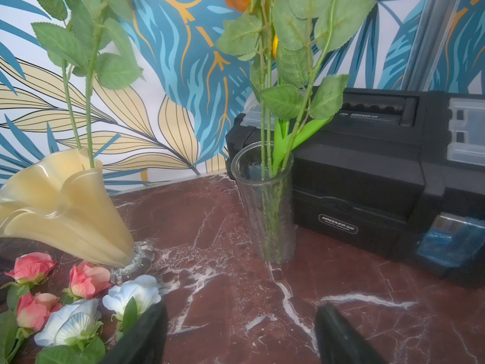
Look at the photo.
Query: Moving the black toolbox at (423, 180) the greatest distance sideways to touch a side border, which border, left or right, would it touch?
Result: Left.
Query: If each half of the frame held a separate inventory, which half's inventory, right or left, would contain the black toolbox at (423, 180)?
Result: Right.
